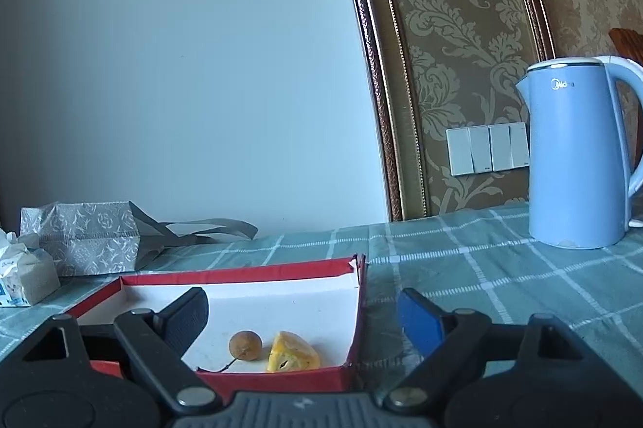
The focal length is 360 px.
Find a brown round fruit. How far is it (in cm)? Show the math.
Position in the image: (246, 344)
Edge pixels: (228, 345), (262, 345)
Apparent size = 262 - 228 = 34 px
True size ≈ 2.7 cm
Depth = focal length × true size / apparent size = 360 × 2.7 / 34 = 28.6 cm
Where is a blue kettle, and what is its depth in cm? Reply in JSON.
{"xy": [583, 183], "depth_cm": 33.6}
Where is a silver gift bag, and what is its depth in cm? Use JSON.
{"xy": [89, 238], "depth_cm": 55.3}
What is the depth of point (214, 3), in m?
0.739
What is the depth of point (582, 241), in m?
0.341
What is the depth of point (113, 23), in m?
0.785
